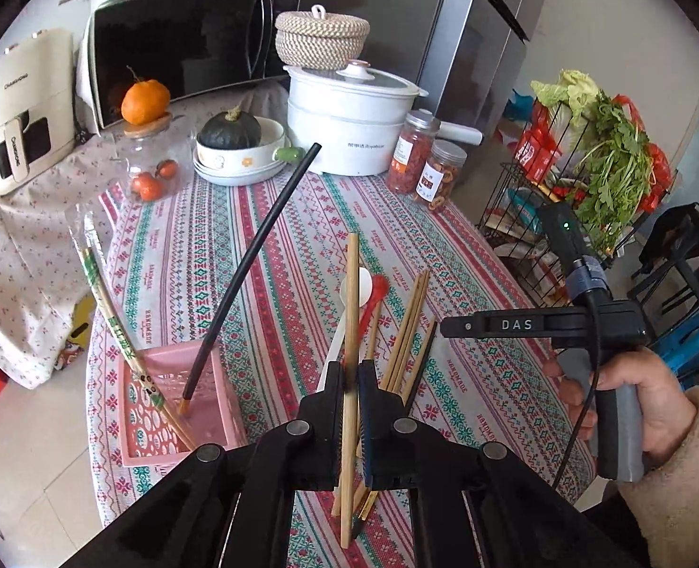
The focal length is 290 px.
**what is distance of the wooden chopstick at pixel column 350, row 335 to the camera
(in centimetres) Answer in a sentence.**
The wooden chopstick at pixel column 350, row 335 lies at roughly 13 centimetres from the camera.

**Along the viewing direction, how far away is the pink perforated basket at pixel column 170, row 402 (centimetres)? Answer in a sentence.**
From the viewpoint of this photo, the pink perforated basket at pixel column 170, row 402 is 18 centimetres away.

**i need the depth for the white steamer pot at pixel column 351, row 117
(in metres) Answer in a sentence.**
The white steamer pot at pixel column 351, row 117 appears at a camera distance of 0.40 metres.

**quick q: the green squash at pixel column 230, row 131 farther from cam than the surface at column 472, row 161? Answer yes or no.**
No.

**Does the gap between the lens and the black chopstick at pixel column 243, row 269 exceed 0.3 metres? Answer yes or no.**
No.

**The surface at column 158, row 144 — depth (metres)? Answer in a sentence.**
The estimated depth of the surface at column 158, row 144 from the camera is 0.35 metres.

